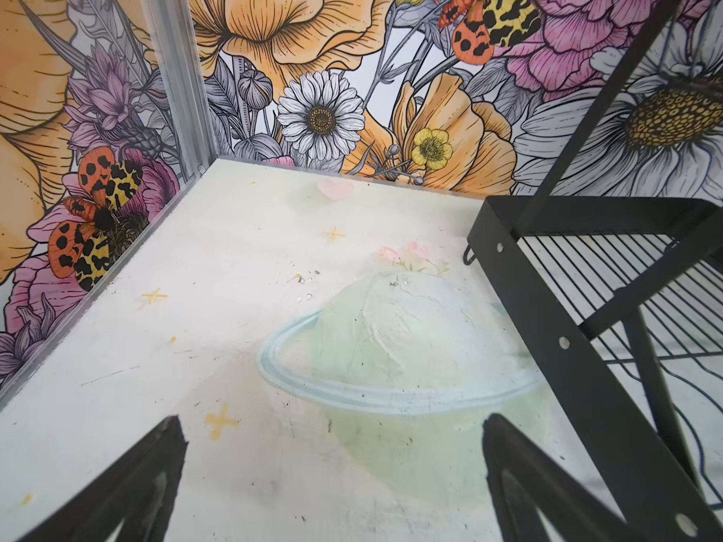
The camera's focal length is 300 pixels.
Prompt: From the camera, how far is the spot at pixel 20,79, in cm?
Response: 21.7

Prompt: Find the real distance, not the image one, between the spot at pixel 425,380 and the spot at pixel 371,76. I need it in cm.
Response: 35.5

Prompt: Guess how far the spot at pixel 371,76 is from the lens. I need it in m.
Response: 0.398

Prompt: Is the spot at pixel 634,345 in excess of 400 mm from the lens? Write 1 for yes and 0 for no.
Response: 0

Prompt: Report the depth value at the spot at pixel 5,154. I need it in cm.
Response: 21.6

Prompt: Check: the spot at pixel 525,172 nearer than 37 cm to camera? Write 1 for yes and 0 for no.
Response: 0

